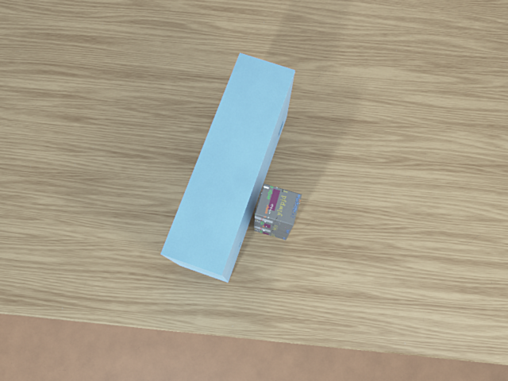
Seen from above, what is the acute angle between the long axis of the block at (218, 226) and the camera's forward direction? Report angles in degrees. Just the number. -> 18
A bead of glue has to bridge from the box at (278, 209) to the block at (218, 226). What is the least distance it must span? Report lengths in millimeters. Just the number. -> 7
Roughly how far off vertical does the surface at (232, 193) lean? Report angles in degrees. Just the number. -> 90
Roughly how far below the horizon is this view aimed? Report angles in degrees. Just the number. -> 76
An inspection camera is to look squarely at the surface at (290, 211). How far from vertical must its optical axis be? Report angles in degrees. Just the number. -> 0
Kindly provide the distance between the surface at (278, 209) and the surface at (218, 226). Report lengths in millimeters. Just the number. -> 58
